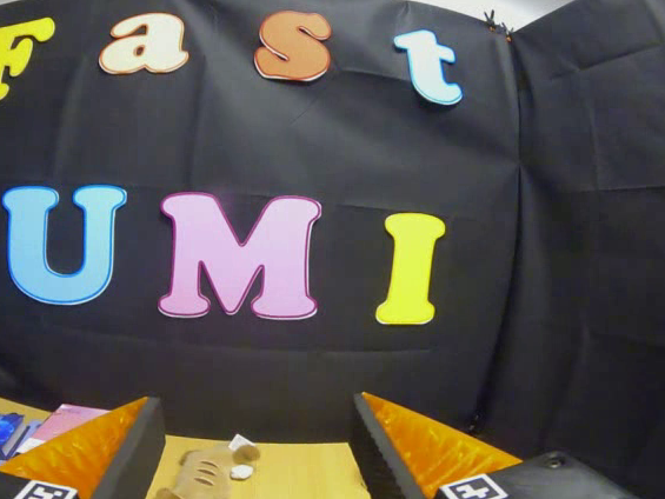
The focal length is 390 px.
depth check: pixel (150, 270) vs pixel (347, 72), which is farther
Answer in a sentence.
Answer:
Between pixel (150, 270) and pixel (347, 72), the one lying at greater depth is pixel (347, 72).
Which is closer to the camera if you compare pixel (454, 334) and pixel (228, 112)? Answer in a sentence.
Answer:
In the comparison between pixel (454, 334) and pixel (228, 112), the closer to the camera is pixel (228, 112).
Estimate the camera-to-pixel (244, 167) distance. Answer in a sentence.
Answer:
Along the camera's viewing axis, pixel (244, 167) is 33.3 in out.
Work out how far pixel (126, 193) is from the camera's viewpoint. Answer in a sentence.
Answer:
The camera sees pixel (126, 193) at a depth of 30.9 in.
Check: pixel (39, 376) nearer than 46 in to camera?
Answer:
yes
